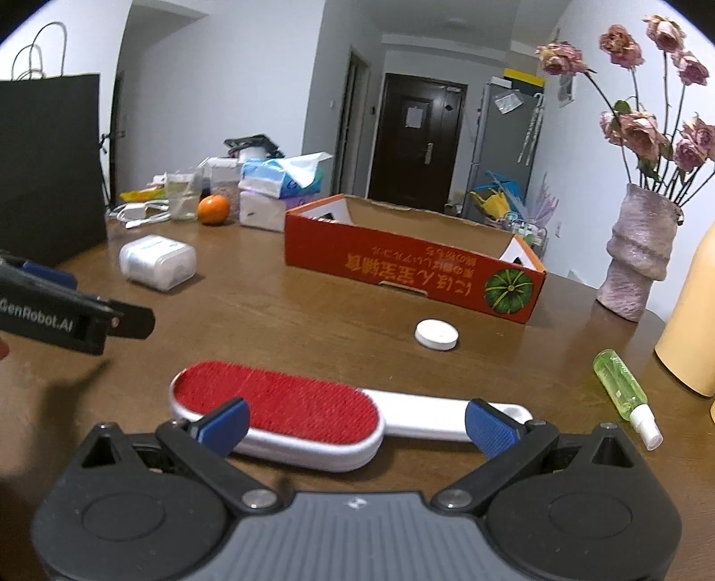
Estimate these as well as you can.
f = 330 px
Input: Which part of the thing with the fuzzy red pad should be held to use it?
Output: Its plain white handle
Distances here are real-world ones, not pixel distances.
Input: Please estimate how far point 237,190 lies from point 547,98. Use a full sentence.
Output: Point 237,190 and point 547,98 are 2.84 m apart.
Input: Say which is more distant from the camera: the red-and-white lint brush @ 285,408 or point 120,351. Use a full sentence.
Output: Out of the red-and-white lint brush @ 285,408 and point 120,351, the one further from the camera is point 120,351.
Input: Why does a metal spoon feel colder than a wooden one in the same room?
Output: Metal conducts heat away from your hand faster than wood does.
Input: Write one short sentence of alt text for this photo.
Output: Robot grippers reach over a brown table scattered with household items in a white-walled room.
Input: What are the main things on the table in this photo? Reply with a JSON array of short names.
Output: ["red-and-white lint brush", "red cardboard box", "small white round object", "green tube with a white cap", "vase of pink flowers", "white block-shaped object", "orange round fruit", "tissue packs"]
